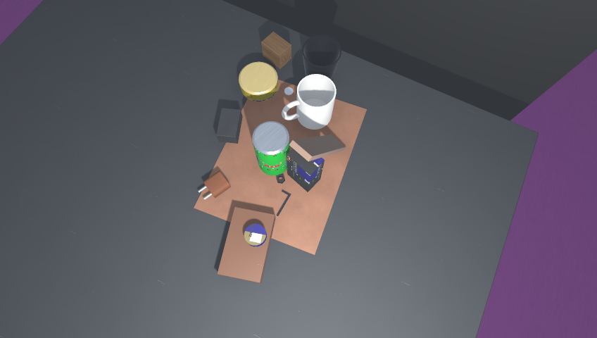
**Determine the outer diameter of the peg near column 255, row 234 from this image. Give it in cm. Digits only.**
4

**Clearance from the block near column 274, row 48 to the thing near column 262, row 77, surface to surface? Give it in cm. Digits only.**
2

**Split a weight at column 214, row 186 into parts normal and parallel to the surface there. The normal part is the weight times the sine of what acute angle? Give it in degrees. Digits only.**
89

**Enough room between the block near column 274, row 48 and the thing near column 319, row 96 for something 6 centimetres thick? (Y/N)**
Y

